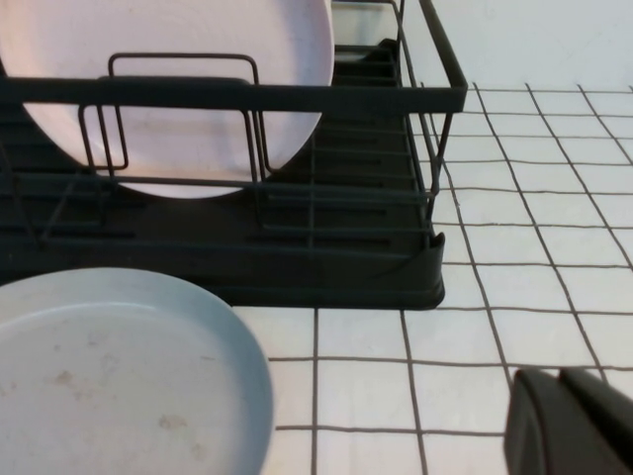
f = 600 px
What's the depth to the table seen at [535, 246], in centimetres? 34.0
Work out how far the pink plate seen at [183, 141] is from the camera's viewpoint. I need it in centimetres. 35.5
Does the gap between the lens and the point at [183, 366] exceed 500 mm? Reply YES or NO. NO
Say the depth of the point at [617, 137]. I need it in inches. 17.2
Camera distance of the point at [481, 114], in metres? 0.456
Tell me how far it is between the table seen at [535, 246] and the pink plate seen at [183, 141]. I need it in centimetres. 21.2
